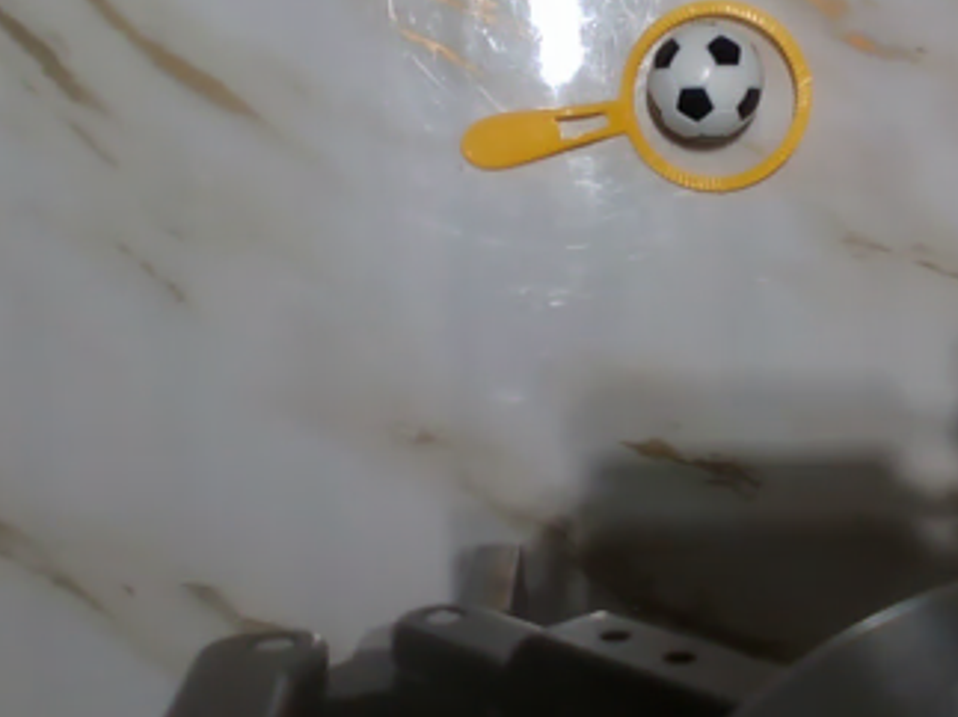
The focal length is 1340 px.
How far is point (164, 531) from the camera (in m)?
0.431
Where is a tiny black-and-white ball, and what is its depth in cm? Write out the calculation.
Location: (704, 78)
Edges: (704, 22), (704, 140)
Size in the image = 140 - 22 = 118 px
Actual size: about 3.5 cm
Depth = focal length * actual size / size in the image = 1340 * 3.5 / 118 = 39.7 cm
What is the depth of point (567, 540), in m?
0.431
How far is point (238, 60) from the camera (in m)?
0.426
